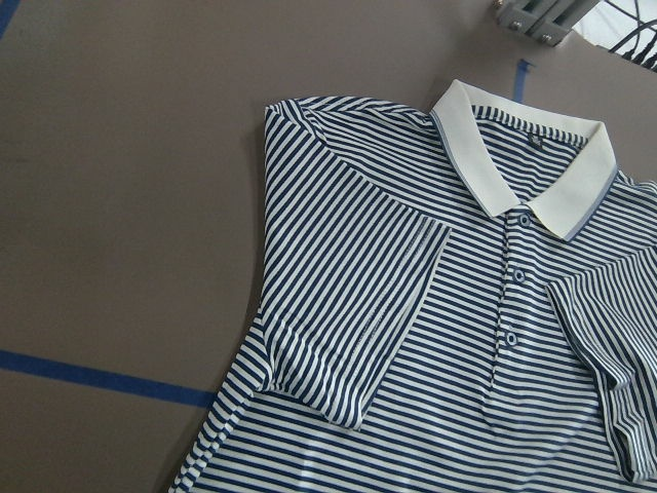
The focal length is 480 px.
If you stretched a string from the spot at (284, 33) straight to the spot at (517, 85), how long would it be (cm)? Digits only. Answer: 21.9
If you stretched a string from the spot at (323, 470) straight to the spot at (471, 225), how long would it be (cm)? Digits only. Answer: 21.4
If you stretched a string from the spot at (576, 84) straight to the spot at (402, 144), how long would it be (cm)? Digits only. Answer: 20.9
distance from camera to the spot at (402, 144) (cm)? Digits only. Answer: 38.7
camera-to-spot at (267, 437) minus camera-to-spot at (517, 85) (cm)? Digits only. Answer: -14.0
